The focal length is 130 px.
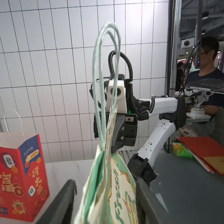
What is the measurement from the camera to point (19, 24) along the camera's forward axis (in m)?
0.574

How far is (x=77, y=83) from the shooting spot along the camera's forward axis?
0.673 m

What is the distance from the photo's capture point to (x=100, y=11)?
602 millimetres

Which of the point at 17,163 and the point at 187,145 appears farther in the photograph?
the point at 187,145

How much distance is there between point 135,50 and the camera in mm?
669

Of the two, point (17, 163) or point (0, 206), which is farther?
point (0, 206)

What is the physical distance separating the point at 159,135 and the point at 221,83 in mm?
407

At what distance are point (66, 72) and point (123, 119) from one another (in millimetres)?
513

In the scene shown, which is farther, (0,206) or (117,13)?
(117,13)

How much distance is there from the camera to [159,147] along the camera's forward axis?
1.722 feet

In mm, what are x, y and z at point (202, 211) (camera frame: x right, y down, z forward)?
(307, 321, 462)

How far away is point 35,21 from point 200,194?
39.68 inches

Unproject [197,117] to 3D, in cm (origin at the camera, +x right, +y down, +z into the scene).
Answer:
(77.7, 4.5, 124.5)

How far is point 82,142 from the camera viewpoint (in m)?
0.765

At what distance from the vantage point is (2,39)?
0.579m

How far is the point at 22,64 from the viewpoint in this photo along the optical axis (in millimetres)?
618

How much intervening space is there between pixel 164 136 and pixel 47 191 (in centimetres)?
52.3
